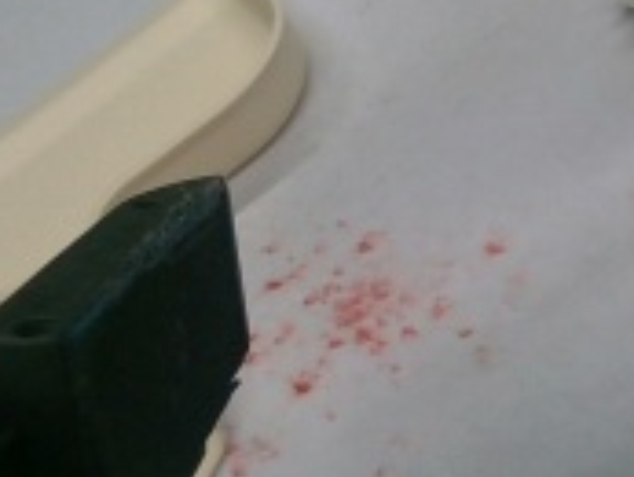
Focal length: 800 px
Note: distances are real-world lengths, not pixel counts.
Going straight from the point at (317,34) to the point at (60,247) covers 9.5 cm.
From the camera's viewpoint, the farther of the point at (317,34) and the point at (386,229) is the point at (317,34).
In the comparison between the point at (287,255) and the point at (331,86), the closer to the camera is the point at (287,255).
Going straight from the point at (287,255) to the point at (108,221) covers 10.0 cm.
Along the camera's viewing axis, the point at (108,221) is 10.1 cm out.
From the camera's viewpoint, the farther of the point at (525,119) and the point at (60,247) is the point at (60,247).
